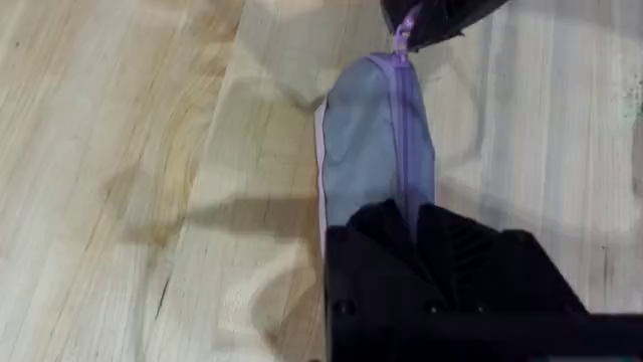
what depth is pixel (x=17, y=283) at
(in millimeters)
270 millimeters.
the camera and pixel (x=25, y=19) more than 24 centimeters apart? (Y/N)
Y.
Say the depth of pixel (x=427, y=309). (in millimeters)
127 millimeters.
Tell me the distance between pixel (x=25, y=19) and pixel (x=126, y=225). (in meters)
0.205 meters.
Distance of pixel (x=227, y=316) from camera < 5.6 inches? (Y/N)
N.
